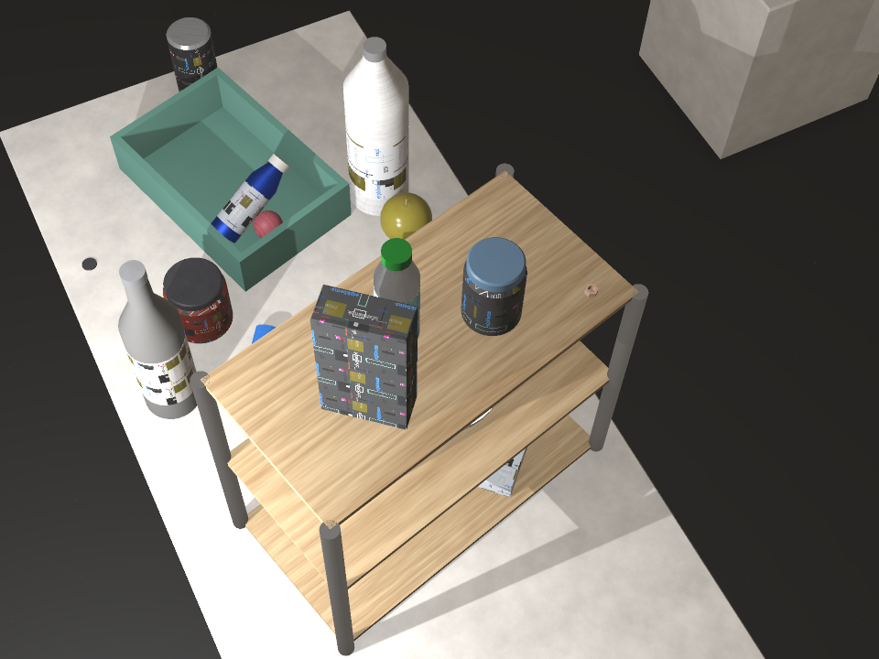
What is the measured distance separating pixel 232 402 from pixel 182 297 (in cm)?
42.9

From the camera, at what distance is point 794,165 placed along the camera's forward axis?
2739 mm

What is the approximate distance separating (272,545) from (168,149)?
669 millimetres

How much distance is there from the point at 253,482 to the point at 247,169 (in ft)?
2.072

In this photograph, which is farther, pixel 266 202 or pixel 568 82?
pixel 568 82

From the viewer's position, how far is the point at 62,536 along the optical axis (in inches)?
89.45

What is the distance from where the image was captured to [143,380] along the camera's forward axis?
163.5cm

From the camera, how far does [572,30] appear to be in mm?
2928

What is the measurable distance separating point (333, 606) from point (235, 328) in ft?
1.707

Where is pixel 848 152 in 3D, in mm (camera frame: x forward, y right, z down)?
(2760, 880, -381)

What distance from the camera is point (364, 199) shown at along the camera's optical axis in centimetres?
187.1

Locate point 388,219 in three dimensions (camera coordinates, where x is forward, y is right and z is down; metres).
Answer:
(1.824, -0.072, -0.157)

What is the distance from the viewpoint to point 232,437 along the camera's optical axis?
170.5 centimetres

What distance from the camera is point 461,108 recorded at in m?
2.802

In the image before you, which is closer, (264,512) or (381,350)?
(381,350)

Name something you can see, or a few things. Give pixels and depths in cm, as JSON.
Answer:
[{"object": "box", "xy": [365, 355], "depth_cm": 118.6}, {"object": "jar", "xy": [493, 286], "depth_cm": 127.2}]

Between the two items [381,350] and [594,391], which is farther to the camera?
[594,391]

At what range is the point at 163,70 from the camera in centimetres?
284.2
